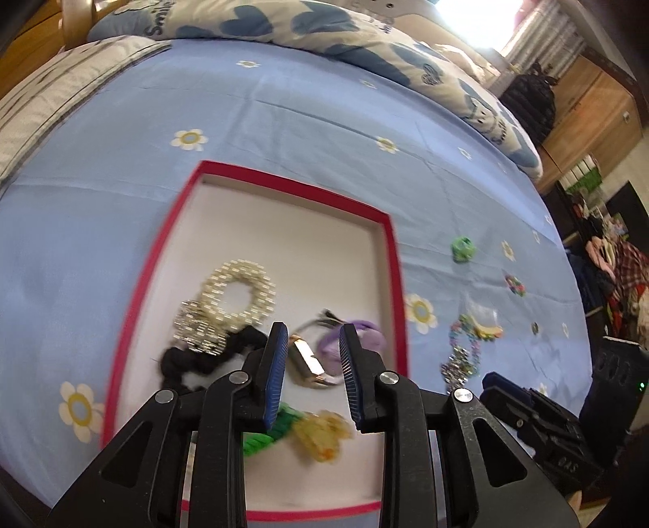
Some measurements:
Q: how much farther is the red-rimmed white tray located at (175, 228) compared to the black scrunchie located at (203, 362)
No need to be exact.
A: 52 mm.
Q: Relative to the yellow clip located at (323, 435), how far back does the watch located at (306, 360) sit? No need to be exact.
A: 36 mm.
Q: How far from the camera would you say point (275, 191) is? No need to be exact.
A: 249 mm.
Q: How far is point (429, 294) from where the picture was taken? No need to be exact.
A: 267 mm.
Q: Compute the depth of the green clip located at (463, 248) in camera coordinates. No need to be exact.
A: 310 mm.
